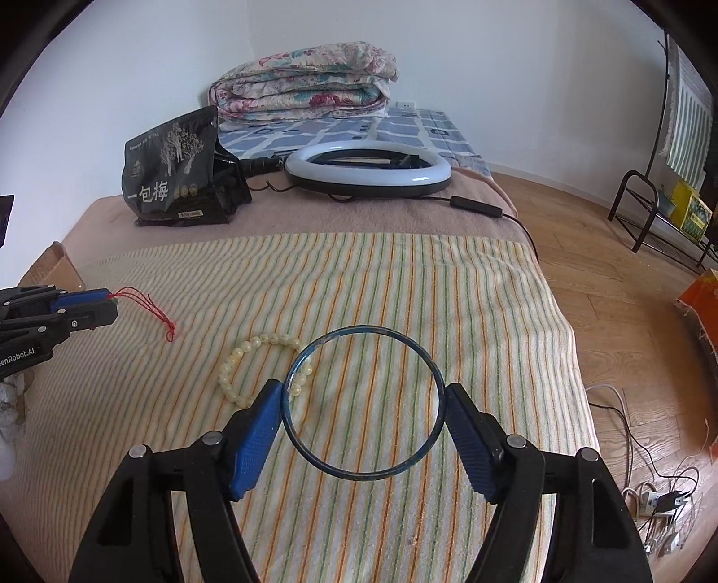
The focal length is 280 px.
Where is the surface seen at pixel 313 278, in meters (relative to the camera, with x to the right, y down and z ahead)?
(-0.039, -0.027, 0.222)

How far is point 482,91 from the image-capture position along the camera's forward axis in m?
0.98

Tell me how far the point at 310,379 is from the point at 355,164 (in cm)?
35.7

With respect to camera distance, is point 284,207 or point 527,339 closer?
point 527,339

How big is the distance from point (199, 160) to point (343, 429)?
0.33 metres

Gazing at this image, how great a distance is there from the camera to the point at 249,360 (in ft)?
0.58

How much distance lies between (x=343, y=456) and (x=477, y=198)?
35.7 centimetres

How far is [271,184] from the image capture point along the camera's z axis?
375 mm

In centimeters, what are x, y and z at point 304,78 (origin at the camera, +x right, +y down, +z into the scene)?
(-20.9, -85.7, 73.0)

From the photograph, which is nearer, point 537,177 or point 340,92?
point 340,92

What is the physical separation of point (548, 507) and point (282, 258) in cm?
28.5

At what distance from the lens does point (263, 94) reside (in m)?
0.77

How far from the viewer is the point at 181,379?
0.536ft

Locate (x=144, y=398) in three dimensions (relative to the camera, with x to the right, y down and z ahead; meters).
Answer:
(-0.160, 0.064, 0.150)

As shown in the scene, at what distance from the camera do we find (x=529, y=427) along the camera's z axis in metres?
0.14

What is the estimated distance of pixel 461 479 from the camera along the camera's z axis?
0.12 metres

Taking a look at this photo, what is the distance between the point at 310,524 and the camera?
4.34 inches

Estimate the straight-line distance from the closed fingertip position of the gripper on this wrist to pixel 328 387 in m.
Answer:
0.04

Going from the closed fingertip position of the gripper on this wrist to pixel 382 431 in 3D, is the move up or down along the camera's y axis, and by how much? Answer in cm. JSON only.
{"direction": "down", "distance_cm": 3.0}

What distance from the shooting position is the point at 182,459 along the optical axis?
0.212 feet

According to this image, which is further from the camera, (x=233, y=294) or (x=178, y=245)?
(x=178, y=245)

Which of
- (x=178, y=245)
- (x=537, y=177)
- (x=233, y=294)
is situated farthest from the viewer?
(x=537, y=177)

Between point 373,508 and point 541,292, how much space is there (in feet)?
0.71

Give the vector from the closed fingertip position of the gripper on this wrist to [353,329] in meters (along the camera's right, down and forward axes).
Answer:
(-0.004, -0.028, 0.005)

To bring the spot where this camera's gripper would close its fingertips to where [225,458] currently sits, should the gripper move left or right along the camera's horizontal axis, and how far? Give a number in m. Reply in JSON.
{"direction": "left", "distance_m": 0.041}

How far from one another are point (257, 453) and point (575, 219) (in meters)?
1.55

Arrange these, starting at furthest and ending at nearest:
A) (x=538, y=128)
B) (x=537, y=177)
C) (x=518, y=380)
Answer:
1. (x=537, y=177)
2. (x=538, y=128)
3. (x=518, y=380)
